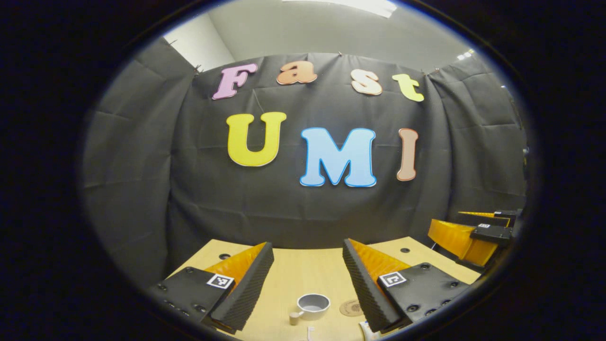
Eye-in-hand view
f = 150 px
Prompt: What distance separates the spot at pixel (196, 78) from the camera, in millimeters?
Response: About 742 mm.

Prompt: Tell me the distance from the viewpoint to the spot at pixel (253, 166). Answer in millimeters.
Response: I'd say 758 mm.

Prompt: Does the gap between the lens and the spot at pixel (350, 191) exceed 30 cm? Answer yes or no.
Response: yes

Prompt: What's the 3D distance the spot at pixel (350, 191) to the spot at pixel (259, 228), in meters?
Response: Straight line: 0.537 m.

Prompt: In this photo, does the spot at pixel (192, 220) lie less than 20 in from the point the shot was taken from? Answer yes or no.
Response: no

